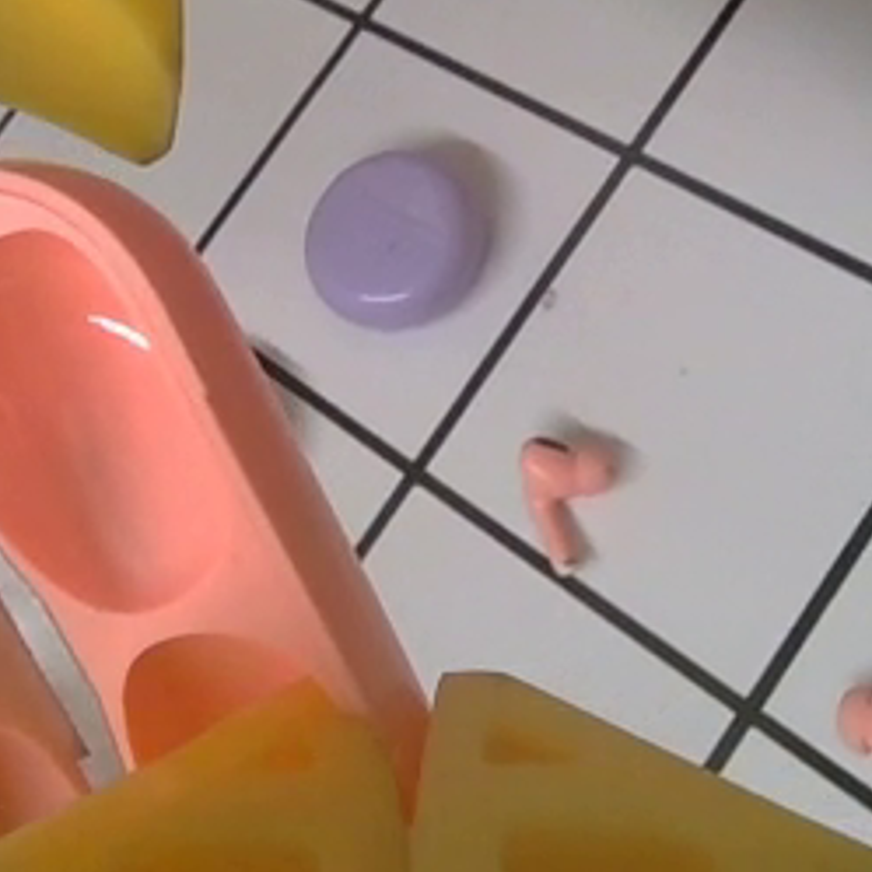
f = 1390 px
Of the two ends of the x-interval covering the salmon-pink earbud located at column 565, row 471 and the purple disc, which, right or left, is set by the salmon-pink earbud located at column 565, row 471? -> right
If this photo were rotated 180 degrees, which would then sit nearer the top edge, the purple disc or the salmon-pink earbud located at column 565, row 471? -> the salmon-pink earbud
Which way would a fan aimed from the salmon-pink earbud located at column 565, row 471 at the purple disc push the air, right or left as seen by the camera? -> left
